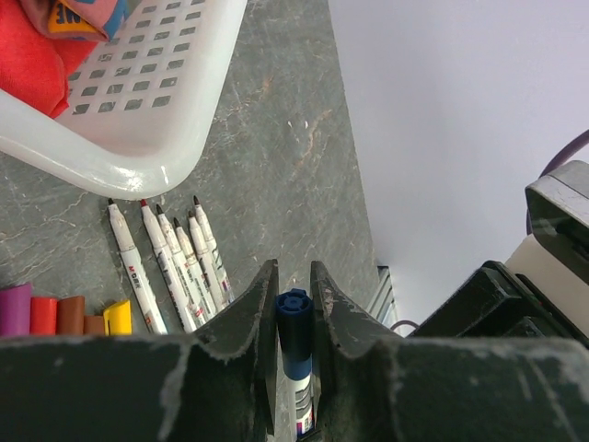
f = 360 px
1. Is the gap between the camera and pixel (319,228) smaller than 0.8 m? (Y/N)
Y
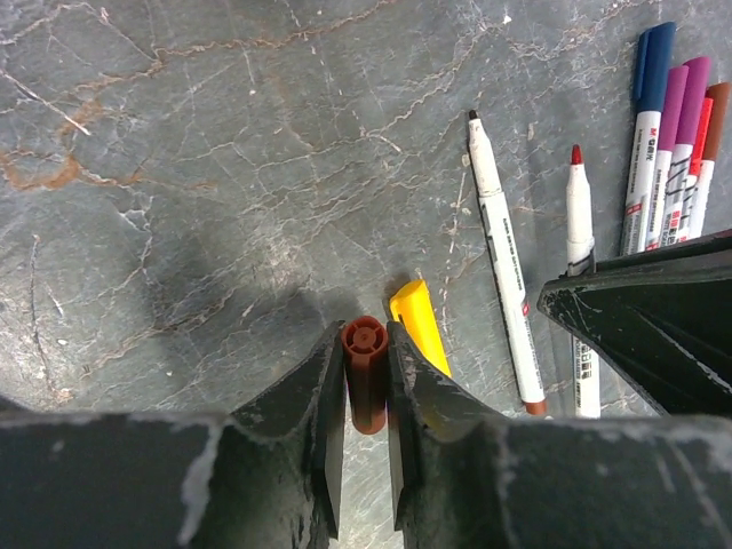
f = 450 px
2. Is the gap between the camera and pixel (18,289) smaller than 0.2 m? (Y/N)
Y
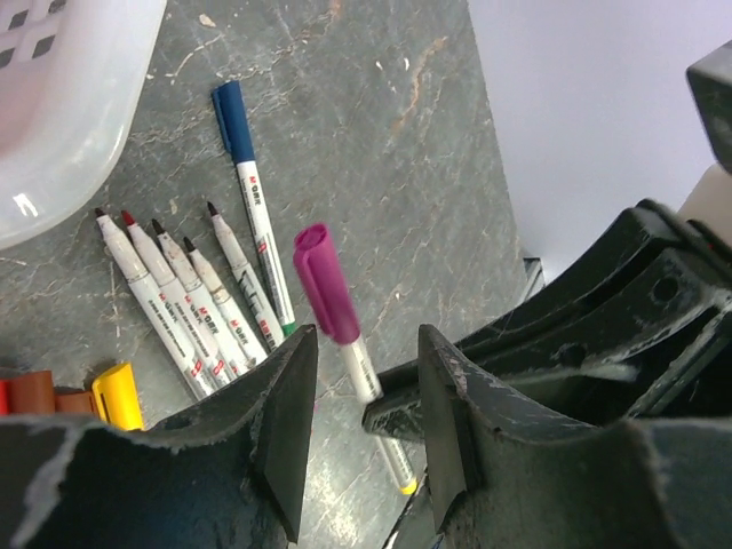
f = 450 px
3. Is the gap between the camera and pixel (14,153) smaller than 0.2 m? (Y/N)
Y
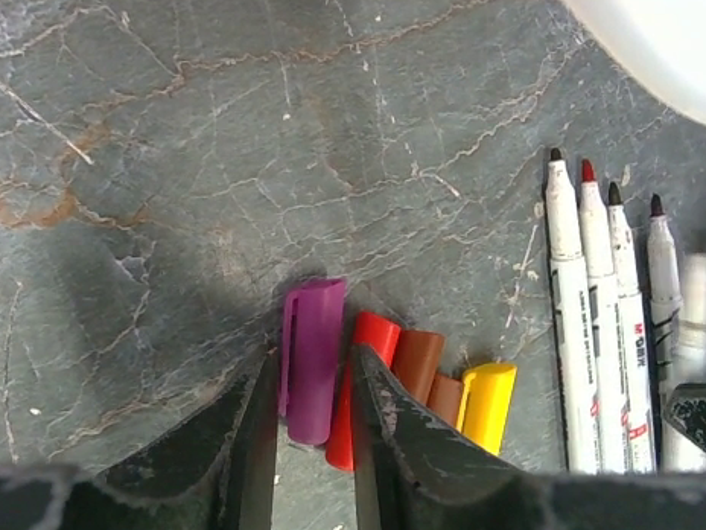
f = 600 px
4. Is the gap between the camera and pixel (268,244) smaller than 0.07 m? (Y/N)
N
